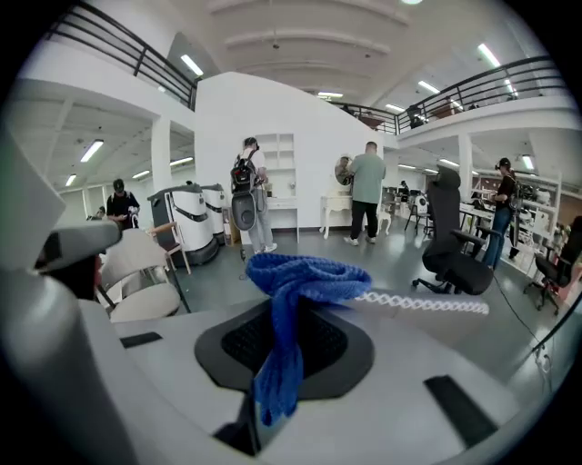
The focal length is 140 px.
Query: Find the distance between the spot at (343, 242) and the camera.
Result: About 85.5 inches from the camera.
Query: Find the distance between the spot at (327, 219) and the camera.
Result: About 91.4 inches from the camera.
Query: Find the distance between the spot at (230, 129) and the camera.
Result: About 81.1 inches from the camera.
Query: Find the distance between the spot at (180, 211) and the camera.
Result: About 54.5 inches from the camera.
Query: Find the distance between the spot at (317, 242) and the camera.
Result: About 88.3 inches from the camera.
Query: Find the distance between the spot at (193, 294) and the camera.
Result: About 44.6 inches from the camera.
